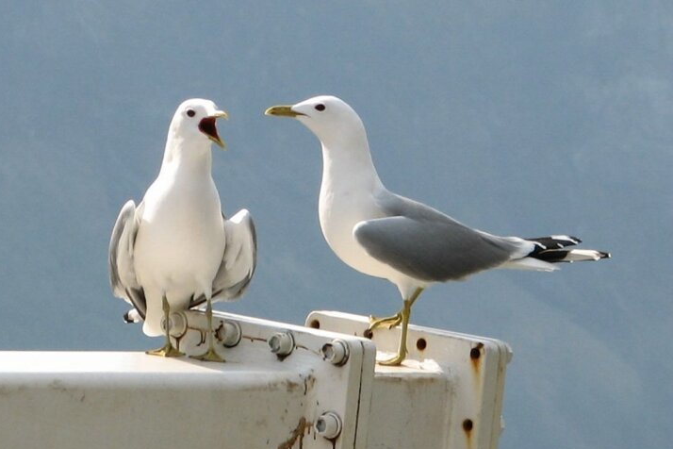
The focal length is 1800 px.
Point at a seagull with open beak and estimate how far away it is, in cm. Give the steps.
Location: (181, 235)
Edge pixels: (166, 356), (200, 99)
Size in the image = sqrt((200 - 166)^2 + (356 - 99)^2) = 259 px
True size: about 25.2 cm
Depth = focal length * true size / size in the image = 1800 * 25.2 / 259 = 175.1 cm
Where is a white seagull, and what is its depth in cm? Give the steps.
Location: (403, 221)
Edge pixels: (265, 113), (553, 269)
Size in the image = sqrt((553 - 265)^2 + (269 - 113)^2) = 328 px
True size: about 36.5 cm
Depth = focal length * true size / size in the image = 1800 * 36.5 / 328 = 200.3 cm
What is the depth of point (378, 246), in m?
1.95
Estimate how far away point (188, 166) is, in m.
1.74
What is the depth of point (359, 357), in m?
1.34
